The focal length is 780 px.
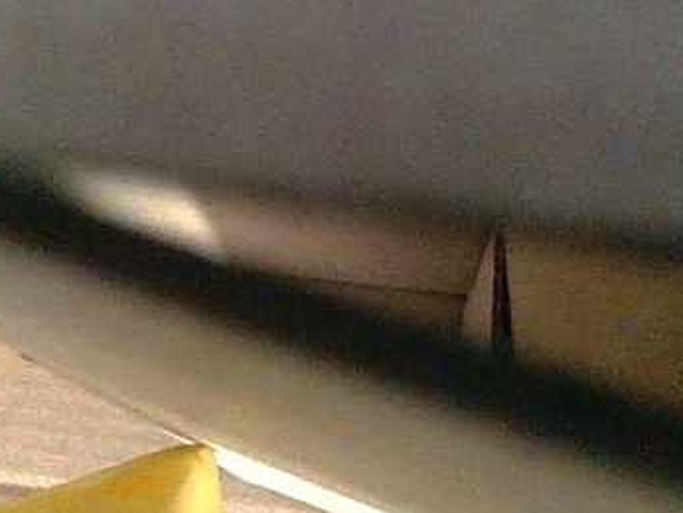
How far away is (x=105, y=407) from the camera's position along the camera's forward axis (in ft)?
0.55

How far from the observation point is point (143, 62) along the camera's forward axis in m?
0.19

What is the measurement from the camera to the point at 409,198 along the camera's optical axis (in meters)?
0.17

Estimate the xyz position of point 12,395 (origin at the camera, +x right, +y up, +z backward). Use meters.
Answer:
(-0.068, -0.029, -0.167)

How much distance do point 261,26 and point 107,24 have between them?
40 millimetres

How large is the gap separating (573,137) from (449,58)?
0.115 ft

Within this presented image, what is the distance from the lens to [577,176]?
0.17 m

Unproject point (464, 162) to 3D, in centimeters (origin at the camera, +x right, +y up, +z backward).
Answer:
(2.8, 2.1, -17.1)

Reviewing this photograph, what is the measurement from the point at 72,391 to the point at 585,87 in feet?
0.43

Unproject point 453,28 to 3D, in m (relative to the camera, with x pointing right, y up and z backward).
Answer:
(0.027, 0.055, -0.184)

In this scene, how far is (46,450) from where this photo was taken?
16.3cm

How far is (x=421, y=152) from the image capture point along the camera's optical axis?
173 millimetres

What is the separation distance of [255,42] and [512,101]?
6.5cm

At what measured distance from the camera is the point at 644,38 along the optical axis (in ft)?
0.59

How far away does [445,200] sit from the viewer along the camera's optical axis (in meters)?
0.17

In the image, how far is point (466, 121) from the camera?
17.5 centimetres
